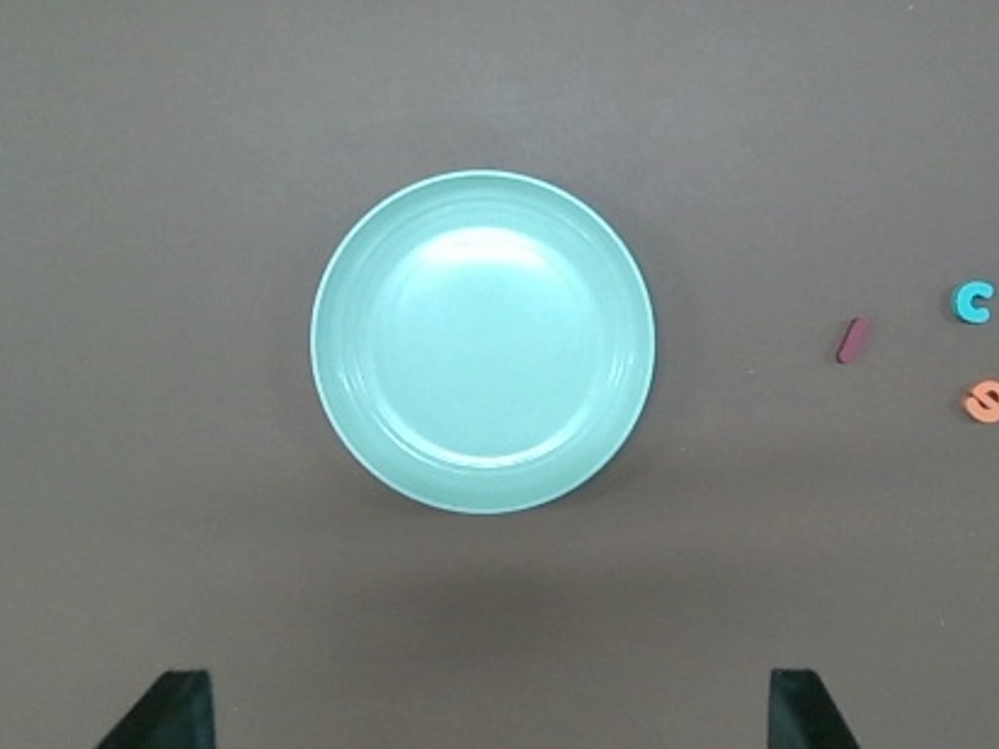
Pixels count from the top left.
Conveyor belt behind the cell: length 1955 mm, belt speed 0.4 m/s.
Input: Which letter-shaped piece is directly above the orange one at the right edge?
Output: The blue C-shaped piece is above the orange one.
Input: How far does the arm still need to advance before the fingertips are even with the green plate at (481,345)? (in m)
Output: About 0.397 metres along the axis.
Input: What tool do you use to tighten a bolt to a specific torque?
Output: A torque wrench
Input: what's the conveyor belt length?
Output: 1955 mm
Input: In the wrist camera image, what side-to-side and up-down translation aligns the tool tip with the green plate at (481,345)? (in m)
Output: 0.033 metres to the left and 0.022 metres up to line up with the green plate at (481,345).
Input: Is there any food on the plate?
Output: No, the plate is empty.
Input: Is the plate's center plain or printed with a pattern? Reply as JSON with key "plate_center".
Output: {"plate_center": "plain"}
